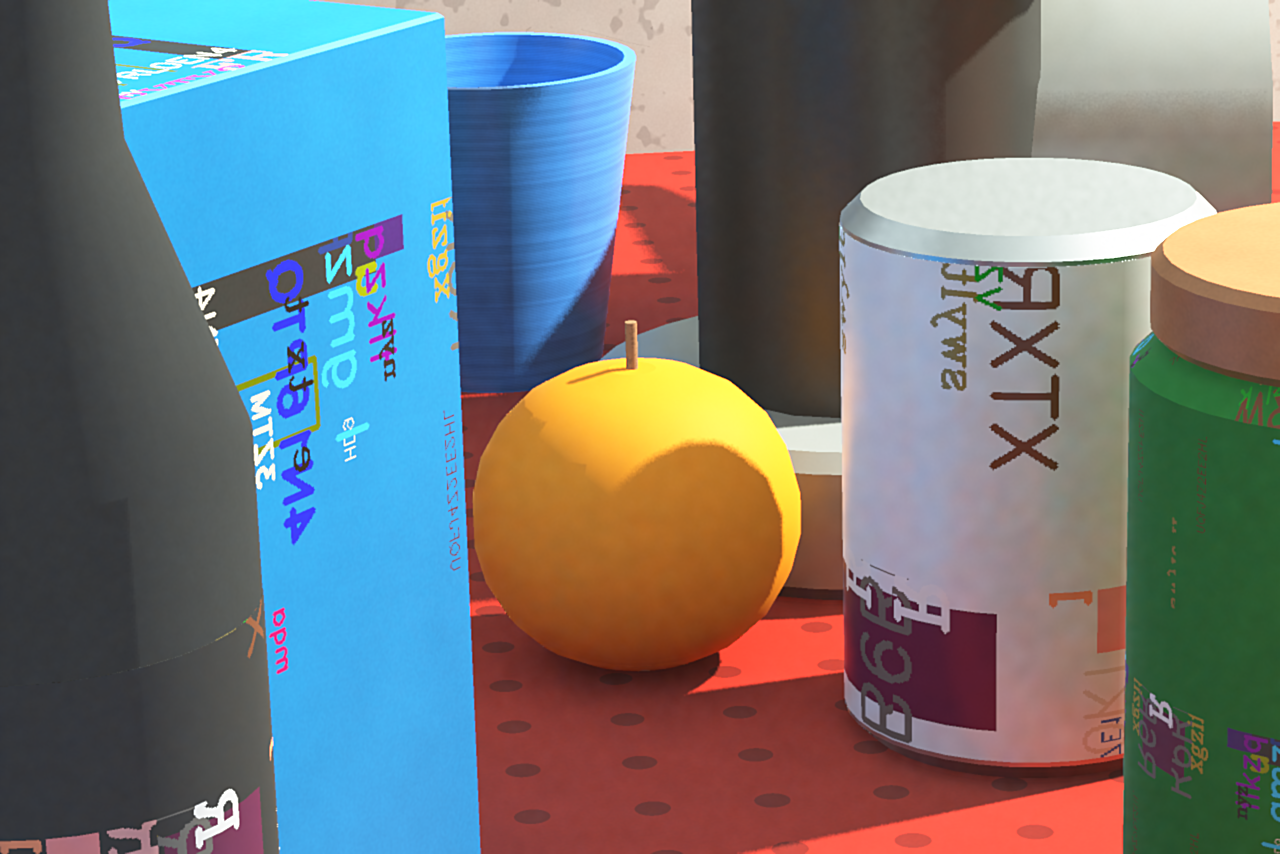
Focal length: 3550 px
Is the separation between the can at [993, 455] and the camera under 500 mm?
no
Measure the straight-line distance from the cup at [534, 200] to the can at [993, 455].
290 mm
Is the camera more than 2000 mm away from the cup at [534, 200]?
no
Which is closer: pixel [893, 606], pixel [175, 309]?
pixel [175, 309]
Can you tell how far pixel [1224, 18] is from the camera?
823 mm
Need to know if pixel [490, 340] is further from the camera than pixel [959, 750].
yes
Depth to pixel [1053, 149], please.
821 mm
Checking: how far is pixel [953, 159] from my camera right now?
800 mm
